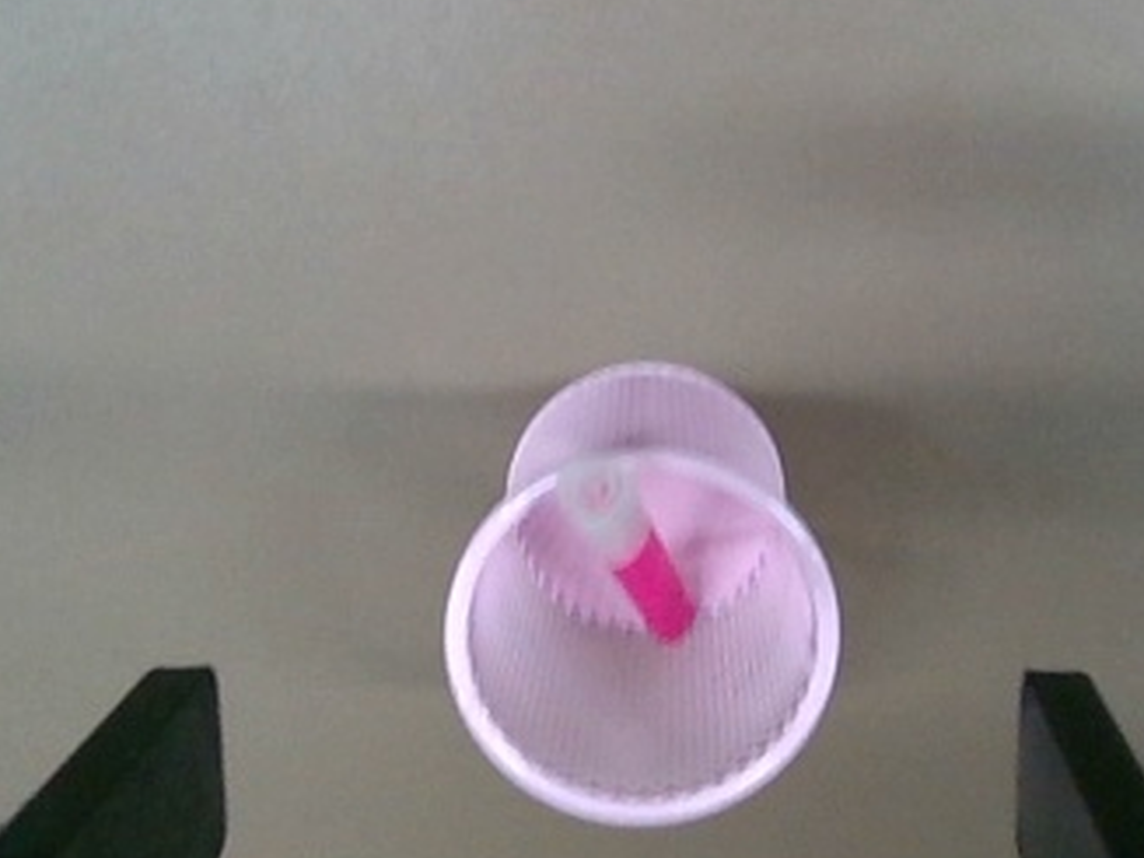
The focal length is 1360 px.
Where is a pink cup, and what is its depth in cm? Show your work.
Position in the image: (613, 723)
Edges: (559, 806), (751, 412)
Size in pixels = sqrt((751 - 559)^2 + (806 - 412)^2) = 438 px
Actual size ≈ 12.0 cm
Distance = focal length * actual size / size in pixels = 1360 * 12.0 / 438 = 37.3 cm
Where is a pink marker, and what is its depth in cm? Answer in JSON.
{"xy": [599, 488], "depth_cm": 29.4}
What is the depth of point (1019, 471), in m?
0.41
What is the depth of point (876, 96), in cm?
39.2
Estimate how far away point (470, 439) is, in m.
0.40
